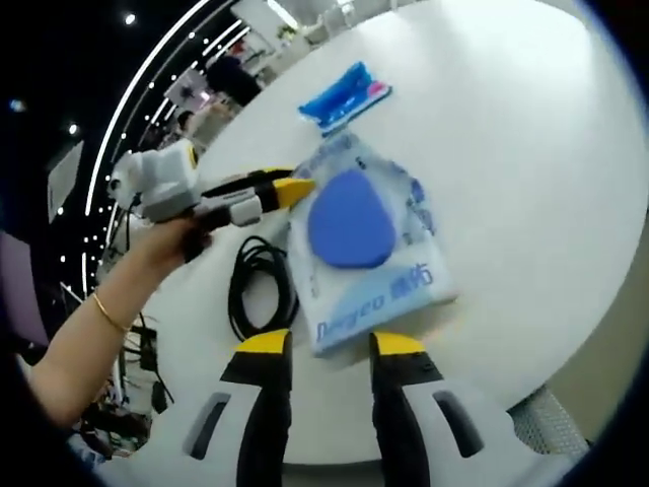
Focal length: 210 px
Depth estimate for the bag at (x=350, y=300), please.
The bag at (x=350, y=300) sits about 14.1cm away.

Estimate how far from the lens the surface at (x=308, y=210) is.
The surface at (x=308, y=210) sits about 21.8cm away.

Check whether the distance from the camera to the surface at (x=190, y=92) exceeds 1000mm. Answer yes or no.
yes

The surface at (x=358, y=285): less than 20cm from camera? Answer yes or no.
yes

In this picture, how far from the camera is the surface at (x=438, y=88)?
19.8cm from the camera.

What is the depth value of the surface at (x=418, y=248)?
Its depth is about 13.1cm.

